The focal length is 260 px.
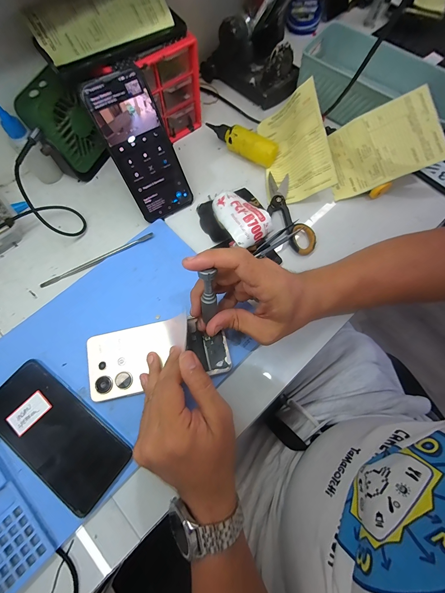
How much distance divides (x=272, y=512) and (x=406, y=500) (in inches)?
9.33

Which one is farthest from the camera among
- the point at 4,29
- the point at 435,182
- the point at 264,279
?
the point at 435,182

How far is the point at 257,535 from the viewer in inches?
14.56

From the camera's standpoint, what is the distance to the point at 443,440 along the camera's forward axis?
0.749 ft

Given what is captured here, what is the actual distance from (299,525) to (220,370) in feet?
0.700

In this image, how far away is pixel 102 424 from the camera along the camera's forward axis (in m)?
0.285

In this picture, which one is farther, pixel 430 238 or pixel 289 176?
pixel 289 176

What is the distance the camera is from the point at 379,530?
0.208 m

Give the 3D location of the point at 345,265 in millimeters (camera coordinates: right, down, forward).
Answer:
(145, -37, 311)

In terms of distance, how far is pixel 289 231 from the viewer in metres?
0.372

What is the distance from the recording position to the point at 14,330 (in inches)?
13.04

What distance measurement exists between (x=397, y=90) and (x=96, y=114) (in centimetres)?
48.0

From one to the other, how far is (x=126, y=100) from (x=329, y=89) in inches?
12.70

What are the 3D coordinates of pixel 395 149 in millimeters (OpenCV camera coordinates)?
(245, -209, 372)

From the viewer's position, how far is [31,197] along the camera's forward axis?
0.389 m

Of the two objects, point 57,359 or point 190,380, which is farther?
point 57,359

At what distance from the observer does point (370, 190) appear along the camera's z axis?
39.3 centimetres

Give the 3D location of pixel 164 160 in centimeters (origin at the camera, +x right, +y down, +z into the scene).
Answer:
(-7.8, -18.3, 35.4)

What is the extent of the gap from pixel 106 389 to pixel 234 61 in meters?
0.527

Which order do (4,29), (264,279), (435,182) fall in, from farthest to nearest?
(435,182) > (4,29) > (264,279)

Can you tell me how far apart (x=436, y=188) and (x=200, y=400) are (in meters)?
0.481

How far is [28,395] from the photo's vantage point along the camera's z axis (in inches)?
11.49
